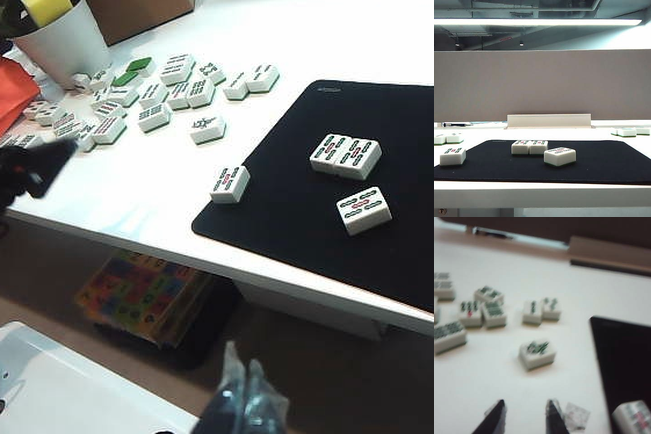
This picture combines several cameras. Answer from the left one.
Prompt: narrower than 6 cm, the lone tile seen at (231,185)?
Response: Yes.

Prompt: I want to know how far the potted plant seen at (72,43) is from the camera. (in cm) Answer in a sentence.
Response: The potted plant seen at (72,43) lies at roughly 101.2 cm from the camera.

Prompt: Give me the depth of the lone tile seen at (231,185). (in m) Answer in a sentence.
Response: The depth of the lone tile seen at (231,185) is 0.597 m.

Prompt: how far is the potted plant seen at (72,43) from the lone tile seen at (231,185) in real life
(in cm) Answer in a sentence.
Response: The segment joining the lone tile seen at (231,185) and the potted plant seen at (72,43) has a length of 60.4 cm.

